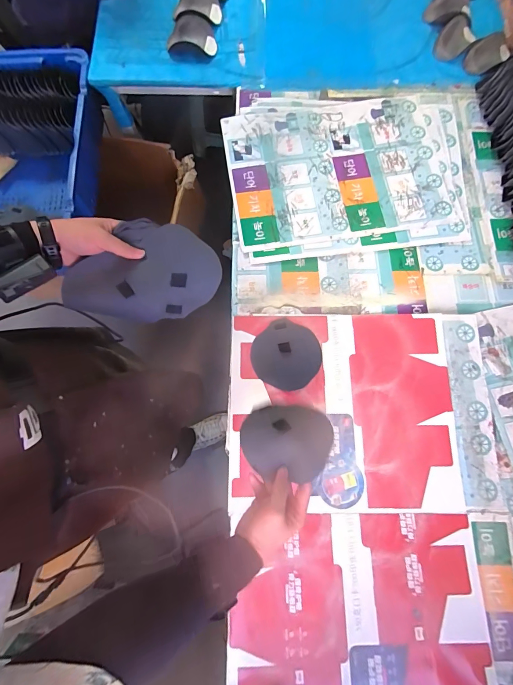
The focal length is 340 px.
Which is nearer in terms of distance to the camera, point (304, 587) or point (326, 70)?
point (304, 587)

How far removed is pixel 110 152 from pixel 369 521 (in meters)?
1.306

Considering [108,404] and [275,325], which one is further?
[275,325]

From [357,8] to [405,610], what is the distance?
159.2 centimetres

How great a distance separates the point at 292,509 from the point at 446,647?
43.9cm

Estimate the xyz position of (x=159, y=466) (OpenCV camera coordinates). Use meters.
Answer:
(-0.180, 0.226, 0.647)

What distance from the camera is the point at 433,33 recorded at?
952 mm

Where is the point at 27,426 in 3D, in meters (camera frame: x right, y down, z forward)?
(-0.195, 0.070, 0.294)

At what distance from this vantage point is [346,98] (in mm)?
900

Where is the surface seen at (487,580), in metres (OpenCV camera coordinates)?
(0.443, 0.451, 0.688)

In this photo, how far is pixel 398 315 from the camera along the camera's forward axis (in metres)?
0.766

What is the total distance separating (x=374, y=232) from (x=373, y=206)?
7.1 cm

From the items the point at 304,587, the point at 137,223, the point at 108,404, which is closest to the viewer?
the point at 108,404

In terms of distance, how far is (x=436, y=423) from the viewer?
728 mm

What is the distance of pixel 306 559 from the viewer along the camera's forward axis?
68.0 cm

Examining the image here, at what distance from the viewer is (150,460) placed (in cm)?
60.1

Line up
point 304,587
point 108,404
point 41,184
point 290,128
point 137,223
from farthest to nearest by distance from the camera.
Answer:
point 41,184, point 290,128, point 304,587, point 137,223, point 108,404

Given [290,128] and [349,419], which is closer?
[349,419]

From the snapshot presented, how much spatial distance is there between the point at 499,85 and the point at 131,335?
1454 millimetres

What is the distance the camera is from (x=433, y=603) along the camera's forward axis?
2.226 ft

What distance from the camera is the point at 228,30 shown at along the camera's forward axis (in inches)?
38.18

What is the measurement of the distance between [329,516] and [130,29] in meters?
1.423

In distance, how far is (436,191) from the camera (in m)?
0.833
